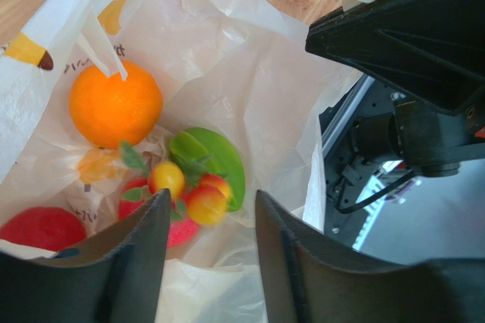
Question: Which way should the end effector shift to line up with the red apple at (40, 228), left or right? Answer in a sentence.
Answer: Relative to the end effector, the red apple at (40, 228) falls on the left.

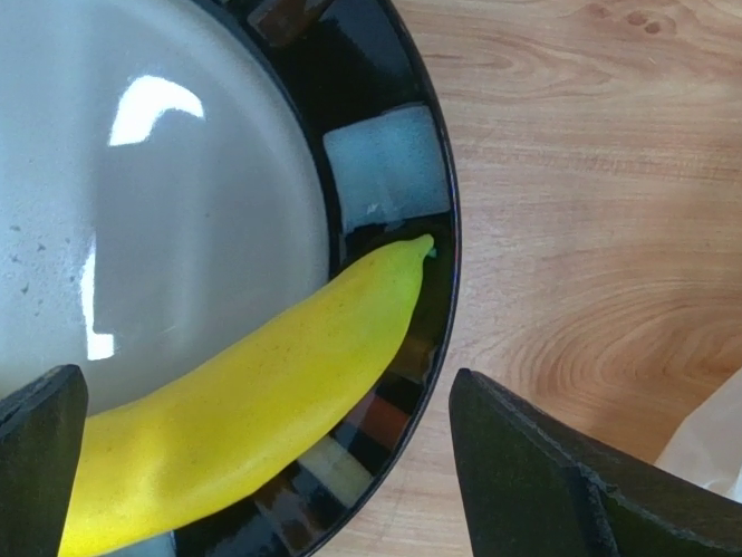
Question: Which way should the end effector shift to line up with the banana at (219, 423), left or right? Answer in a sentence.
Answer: Relative to the end effector, the banana at (219, 423) falls on the left.

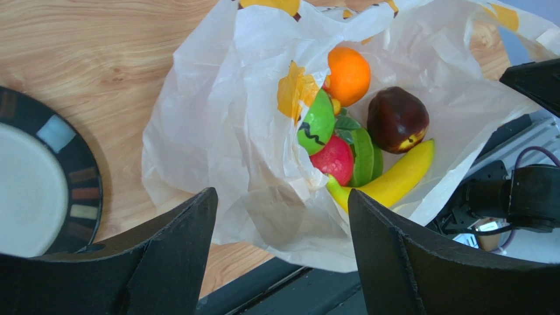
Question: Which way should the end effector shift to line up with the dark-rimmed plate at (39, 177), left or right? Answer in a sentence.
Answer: Relative to the end effector, the dark-rimmed plate at (39, 177) falls on the left.

